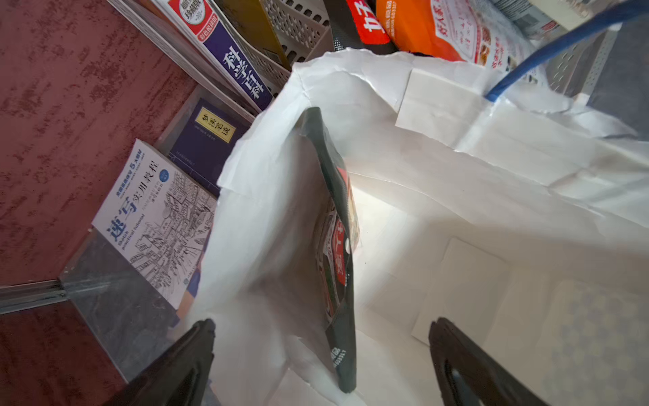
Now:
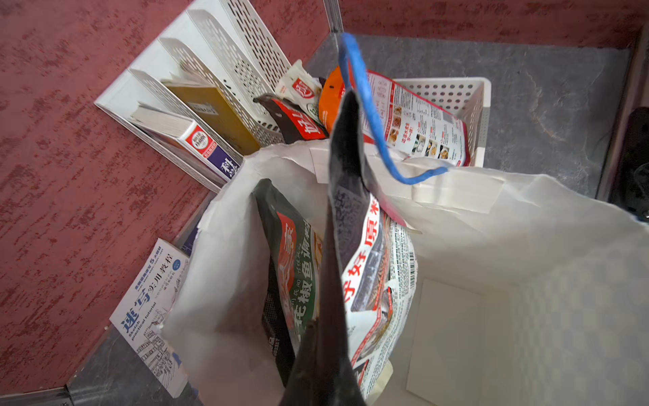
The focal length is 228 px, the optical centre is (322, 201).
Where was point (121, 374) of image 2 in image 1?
[116, 279]
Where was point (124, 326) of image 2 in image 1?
[111, 234]
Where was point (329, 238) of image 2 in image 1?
moved
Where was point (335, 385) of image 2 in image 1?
on the gripper
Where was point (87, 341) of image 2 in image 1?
[71, 241]
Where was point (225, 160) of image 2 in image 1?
[230, 50]
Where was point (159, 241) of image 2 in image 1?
[138, 142]
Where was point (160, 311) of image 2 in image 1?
[150, 224]
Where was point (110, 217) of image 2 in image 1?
[65, 105]
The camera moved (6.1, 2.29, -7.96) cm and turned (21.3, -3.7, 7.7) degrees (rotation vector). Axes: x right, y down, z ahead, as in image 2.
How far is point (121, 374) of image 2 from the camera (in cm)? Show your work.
Same point in image 1: (116, 279)
Lens distortion: small, but non-square pixels can throw off triangulation
Estimated depth ≈ 45.8 cm
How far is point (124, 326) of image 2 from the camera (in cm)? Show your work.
Same point in image 1: (111, 234)
Lens distortion: small, but non-square pixels can throw off triangulation
Estimated depth ≈ 48.8 cm
